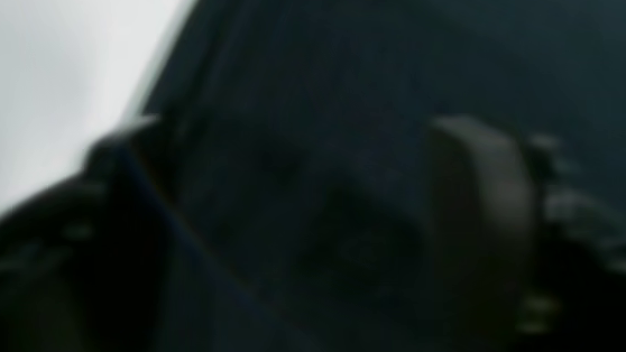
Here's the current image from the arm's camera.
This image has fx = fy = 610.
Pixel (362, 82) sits 22.5 cm from the camera.
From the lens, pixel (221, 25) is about 21.1 cm away.
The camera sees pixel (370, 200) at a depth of 21.2 cm.
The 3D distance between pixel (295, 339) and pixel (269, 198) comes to 4.5 cm.
